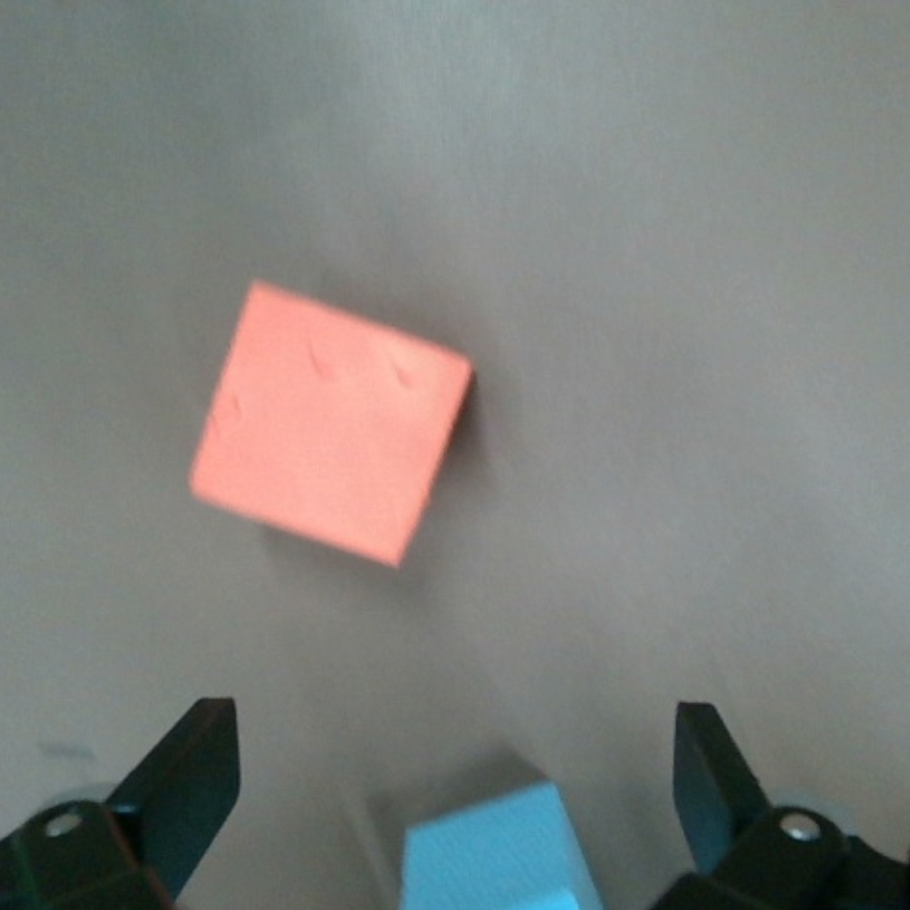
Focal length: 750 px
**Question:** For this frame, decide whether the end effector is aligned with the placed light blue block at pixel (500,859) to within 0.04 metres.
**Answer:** No.

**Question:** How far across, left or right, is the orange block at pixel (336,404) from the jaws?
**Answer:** About 0.034 metres to the left.

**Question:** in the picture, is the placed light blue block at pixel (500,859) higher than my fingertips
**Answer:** No.

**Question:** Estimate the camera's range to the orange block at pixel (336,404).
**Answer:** The camera is 0.199 metres from the orange block at pixel (336,404).

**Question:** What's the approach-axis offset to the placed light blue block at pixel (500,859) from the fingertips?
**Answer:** 0.083 metres more.

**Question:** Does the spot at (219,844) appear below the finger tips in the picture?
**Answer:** Yes.

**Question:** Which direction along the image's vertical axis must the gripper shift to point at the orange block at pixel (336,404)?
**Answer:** The gripper should go up.

